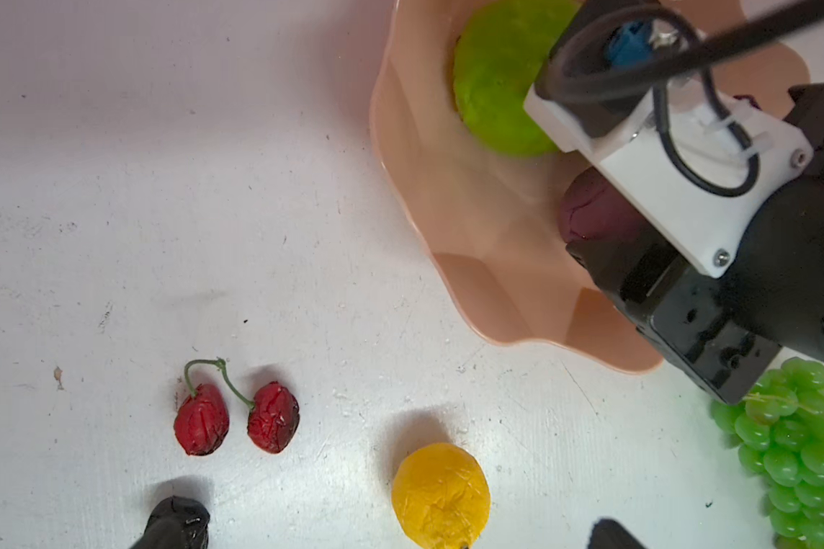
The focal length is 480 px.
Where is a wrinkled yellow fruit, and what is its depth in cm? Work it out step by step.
Location: (441, 495)
Edges: (397, 471), (485, 524)
Size in the image = √((485 − 397)² + (524 − 471)²) = 103 px
True size ≈ 5.2 cm
Distance = focal length × true size ÷ size in the image = 480 × 5.2 ÷ 103 = 24.2 cm
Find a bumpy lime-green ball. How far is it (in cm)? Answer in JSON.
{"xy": [508, 39], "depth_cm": 22.5}
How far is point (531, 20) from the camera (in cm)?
22.2
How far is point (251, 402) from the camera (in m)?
0.253
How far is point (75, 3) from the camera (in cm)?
23.5
